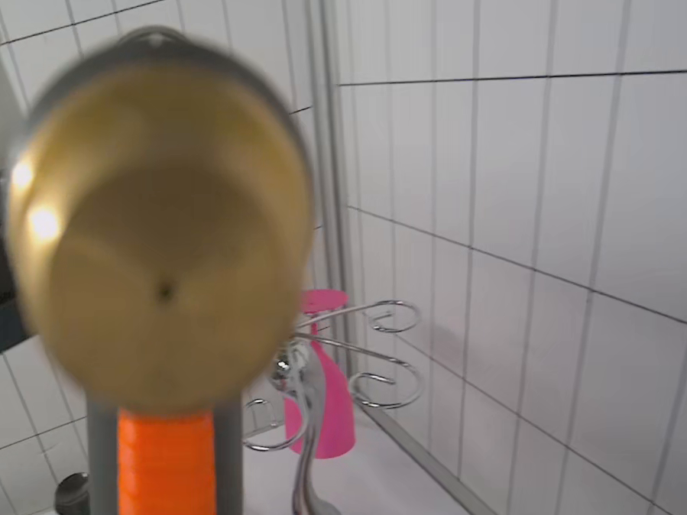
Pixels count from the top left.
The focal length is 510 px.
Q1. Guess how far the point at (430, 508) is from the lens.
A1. About 69.6 centimeters from the camera.

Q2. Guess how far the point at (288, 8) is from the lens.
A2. About 74.9 centimeters from the camera.

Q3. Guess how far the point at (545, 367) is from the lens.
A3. About 58.9 centimeters from the camera.

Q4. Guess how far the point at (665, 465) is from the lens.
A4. About 50.9 centimeters from the camera.

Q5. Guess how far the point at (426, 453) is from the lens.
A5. About 79.2 centimeters from the camera.

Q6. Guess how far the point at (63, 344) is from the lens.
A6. About 5.2 centimeters from the camera.

